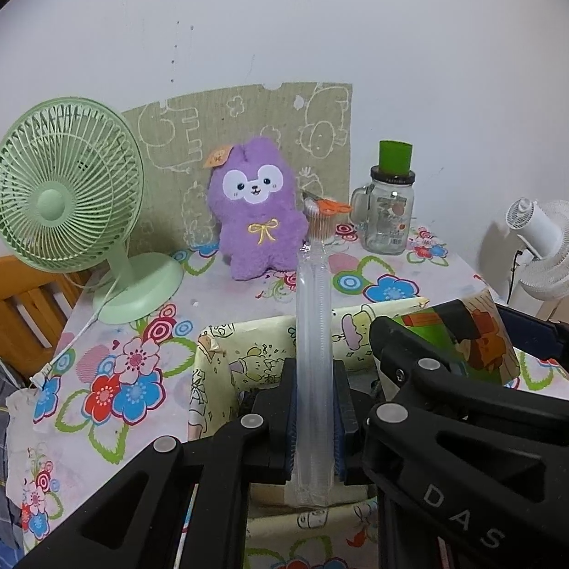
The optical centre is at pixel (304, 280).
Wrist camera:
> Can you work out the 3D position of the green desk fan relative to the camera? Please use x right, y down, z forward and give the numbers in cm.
[-22.8, -9.2, 21.8]
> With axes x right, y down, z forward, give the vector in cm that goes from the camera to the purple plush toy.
[-8.3, -14.4, 38.1]
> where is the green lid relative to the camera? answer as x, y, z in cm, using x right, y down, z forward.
[12.5, -20.3, 36.9]
